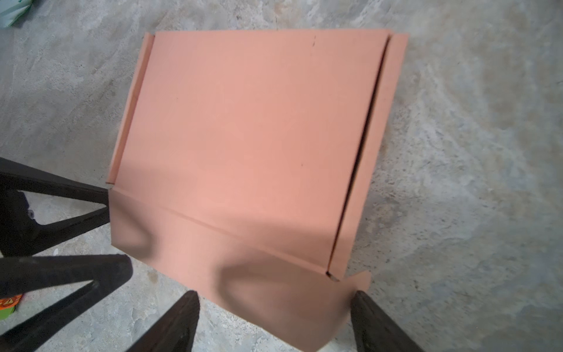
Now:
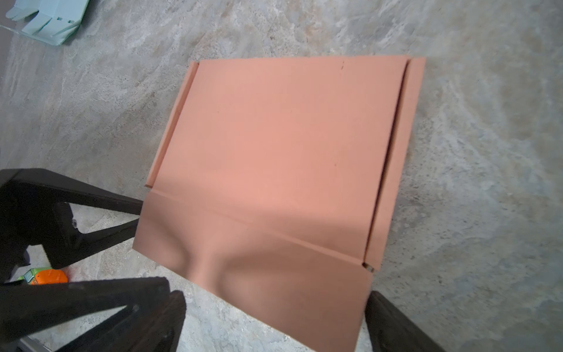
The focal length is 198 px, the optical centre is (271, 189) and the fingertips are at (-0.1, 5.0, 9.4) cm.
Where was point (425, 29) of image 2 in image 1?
[402, 6]
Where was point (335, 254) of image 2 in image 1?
[300, 262]
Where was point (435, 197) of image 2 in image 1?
[411, 194]
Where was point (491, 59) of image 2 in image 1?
[472, 39]
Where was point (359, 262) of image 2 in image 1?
[323, 271]
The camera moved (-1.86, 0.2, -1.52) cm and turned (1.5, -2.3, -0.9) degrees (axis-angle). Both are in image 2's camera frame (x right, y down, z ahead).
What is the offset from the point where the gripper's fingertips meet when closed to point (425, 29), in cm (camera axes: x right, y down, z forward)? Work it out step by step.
Same point in image 1: (402, 6)
Lens distortion: small
Without the rotation = (402, 6) rotated by (-1.5, 2.3, 0.9) degrees = (413, 13)
Parallax in y = 13 - 29 = -16 px
Pixels from centre = 13 - 189 = -176 px
Depth = (focal length × move down - pixels from centre × move ahead) / parallax = (198 × 0.2 - (-176) × (-1.52)) / (-16) = (39.6 - 267.52) / (-16) = -227.92 / (-16) = 14.2 cm
Right of the camera ≈ 11.1 cm
Down from the camera ≈ -10.7 cm
Offset = (right, down, depth) - fingertips = (11.1, -10.7, 14.2) - (-0.1, 5.0, 9.4) = (11.2, -15.7, 4.8) cm
Between the fingers? no
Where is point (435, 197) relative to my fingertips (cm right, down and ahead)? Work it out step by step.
Same point in image 1: (411, 194)
Lens distortion: small
Without the rotation = (411, 194) rotated by (-1.5, 2.3, 0.9) degrees = (423, 202)
Parallax in x = 423 - 435 = -12 px
Pixels from centre = 423 - 271 = 152 px
Depth = (focal length × move right - pixels from centre × move ahead) / parallax = (198 × (-1.86) - 152 × (-1.52)) / (-12) = (-368.28 - (-231.04)) / (-12) = -137.24 / (-12) = 11.4 cm
Right of the camera = (x - centre x) × depth / focal length = (435 - 271) × 11.4 / 198 = 9.4 cm
Down from the camera = (y - centre y) × depth / focal length = (197 - 189) × 11.4 / 198 = 0.5 cm
Offset = (right, down, depth) - fingertips = (9.4, 0.5, 11.4) - (-0.1, 5.0, 9.4) = (9.5, -4.5, 2.0) cm
Between the fingers? no
